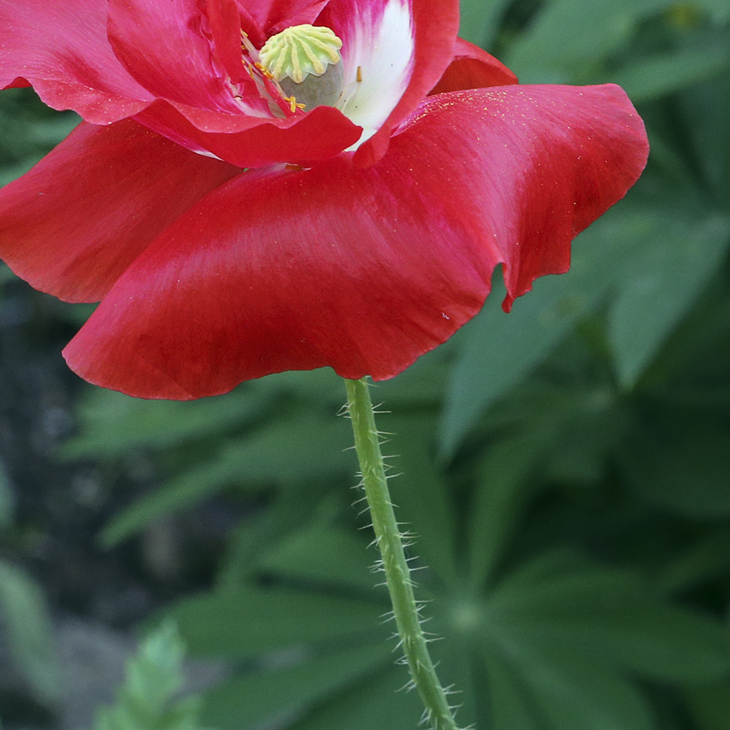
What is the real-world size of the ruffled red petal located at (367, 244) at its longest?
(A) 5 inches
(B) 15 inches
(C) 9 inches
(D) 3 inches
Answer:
(D)
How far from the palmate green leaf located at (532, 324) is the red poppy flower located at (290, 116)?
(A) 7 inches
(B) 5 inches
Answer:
(B)
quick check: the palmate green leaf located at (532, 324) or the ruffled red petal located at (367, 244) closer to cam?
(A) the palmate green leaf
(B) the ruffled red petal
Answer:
(B)
